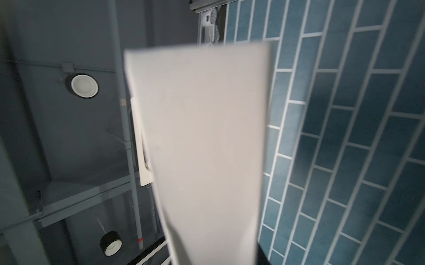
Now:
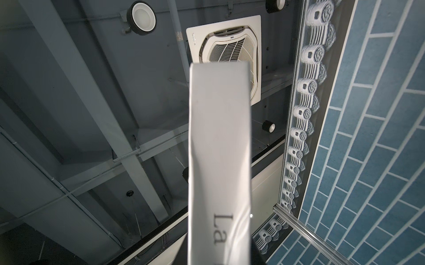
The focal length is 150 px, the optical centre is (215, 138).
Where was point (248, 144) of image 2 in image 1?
moved
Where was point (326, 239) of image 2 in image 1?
out of view
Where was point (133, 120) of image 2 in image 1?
[45, 171]
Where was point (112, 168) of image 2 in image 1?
out of view
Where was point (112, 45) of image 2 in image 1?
[41, 90]
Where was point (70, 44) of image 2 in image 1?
out of view
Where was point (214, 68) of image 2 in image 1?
moved
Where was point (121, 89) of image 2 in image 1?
[38, 135]
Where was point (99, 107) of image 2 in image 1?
out of view
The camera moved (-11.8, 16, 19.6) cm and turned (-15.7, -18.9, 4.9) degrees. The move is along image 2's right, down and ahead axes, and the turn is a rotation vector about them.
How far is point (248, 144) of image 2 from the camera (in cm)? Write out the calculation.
Same point in image 1: it moved, so can't triangulate
Depth ≈ 7.1 cm
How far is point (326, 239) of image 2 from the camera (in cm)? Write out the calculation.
Same point in image 1: out of view, so can't triangulate
Depth ≈ 64.1 cm
